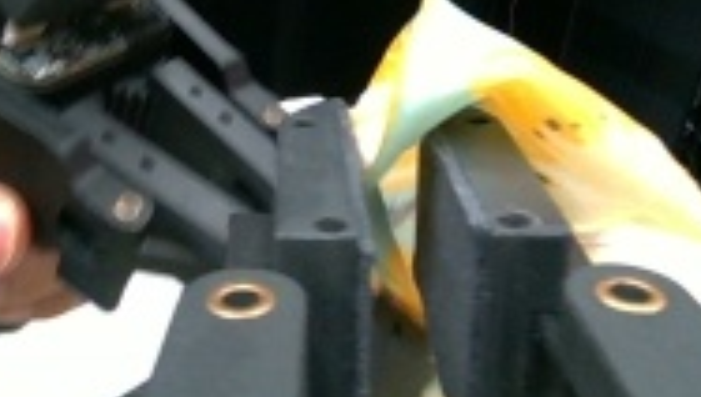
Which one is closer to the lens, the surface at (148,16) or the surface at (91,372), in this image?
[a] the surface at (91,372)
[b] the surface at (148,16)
b
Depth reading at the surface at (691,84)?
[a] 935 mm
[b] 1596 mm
b
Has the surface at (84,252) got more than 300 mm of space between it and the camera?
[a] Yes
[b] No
b
